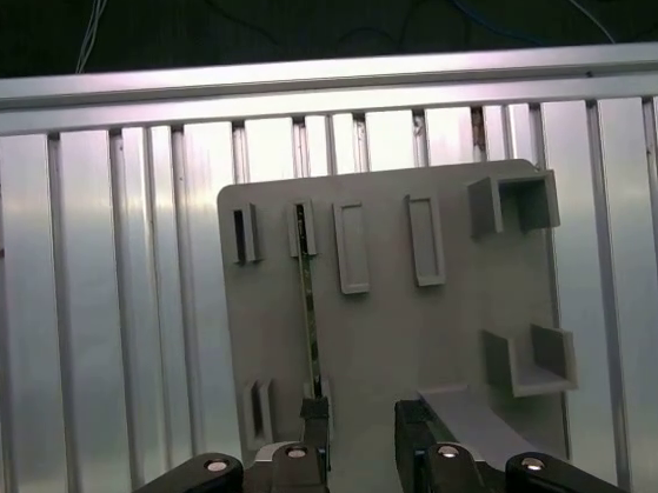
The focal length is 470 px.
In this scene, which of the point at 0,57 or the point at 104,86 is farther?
the point at 0,57

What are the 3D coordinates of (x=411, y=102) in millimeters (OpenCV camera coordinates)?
(55, -95, 307)

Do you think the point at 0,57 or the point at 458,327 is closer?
the point at 458,327

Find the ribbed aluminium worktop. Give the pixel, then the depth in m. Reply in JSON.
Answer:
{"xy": [77, 306], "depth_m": 0.300}

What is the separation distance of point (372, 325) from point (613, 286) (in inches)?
6.55

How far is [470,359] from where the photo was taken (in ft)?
0.97

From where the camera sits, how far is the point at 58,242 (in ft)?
0.99

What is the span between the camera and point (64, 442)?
29.8cm

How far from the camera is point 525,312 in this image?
0.30 m

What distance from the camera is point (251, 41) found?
1132mm

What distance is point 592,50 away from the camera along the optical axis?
1.018ft

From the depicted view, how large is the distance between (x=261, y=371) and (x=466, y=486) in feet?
0.71

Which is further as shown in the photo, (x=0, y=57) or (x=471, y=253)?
(x=0, y=57)

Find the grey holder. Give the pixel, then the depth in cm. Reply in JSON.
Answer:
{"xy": [430, 341], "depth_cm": 29.7}

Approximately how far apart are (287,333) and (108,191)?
14.8 centimetres

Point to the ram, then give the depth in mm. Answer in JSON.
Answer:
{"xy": [308, 306], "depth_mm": 294}

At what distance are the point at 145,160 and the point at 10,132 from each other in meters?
0.09

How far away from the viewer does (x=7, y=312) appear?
0.30m

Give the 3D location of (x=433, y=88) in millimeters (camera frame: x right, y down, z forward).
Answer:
(70, -106, 308)

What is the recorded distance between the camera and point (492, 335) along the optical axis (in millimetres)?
284
